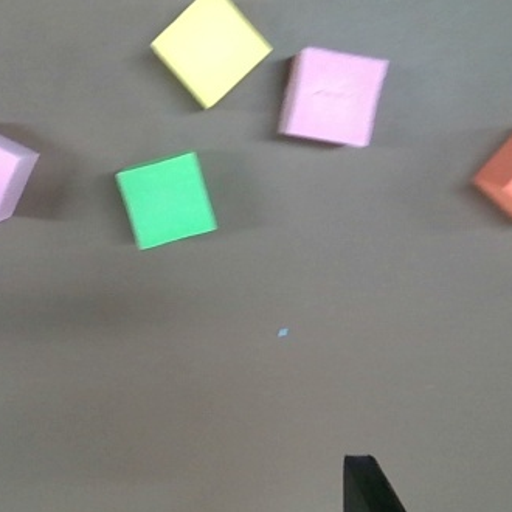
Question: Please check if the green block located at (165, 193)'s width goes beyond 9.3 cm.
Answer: no

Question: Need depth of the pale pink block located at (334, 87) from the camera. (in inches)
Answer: about 17.0 in

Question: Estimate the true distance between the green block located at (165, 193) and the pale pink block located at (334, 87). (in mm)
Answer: about 145 mm

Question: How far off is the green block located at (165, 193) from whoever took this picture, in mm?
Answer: about 449 mm

